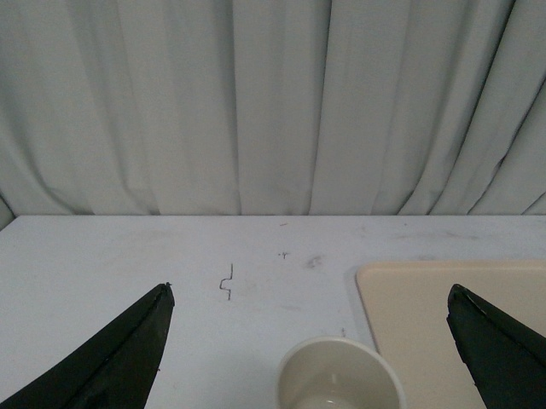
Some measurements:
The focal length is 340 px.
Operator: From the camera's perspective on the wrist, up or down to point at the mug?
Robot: Down.
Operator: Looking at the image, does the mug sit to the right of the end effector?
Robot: Yep.
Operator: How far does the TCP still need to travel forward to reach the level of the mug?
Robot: 112 mm.
